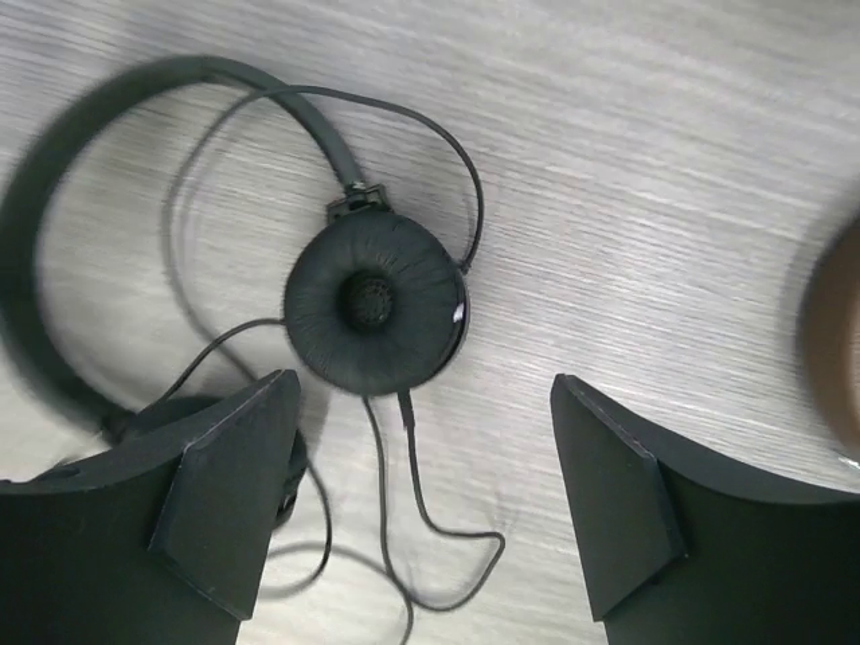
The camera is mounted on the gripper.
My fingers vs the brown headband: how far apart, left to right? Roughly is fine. Right 168 mm.
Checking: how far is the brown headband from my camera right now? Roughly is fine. Roughly 216 mm.
